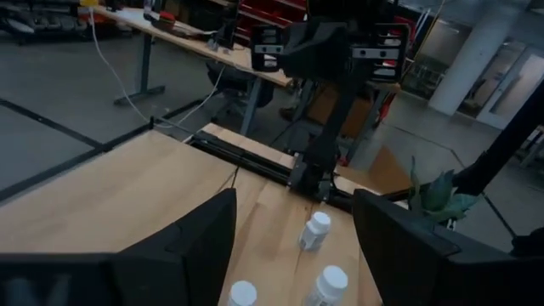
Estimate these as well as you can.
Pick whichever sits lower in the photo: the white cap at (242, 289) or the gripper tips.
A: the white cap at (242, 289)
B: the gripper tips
A
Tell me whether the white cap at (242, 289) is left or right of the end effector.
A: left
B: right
A
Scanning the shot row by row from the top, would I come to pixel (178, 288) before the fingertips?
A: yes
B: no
B
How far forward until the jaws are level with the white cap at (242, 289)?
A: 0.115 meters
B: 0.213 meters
B
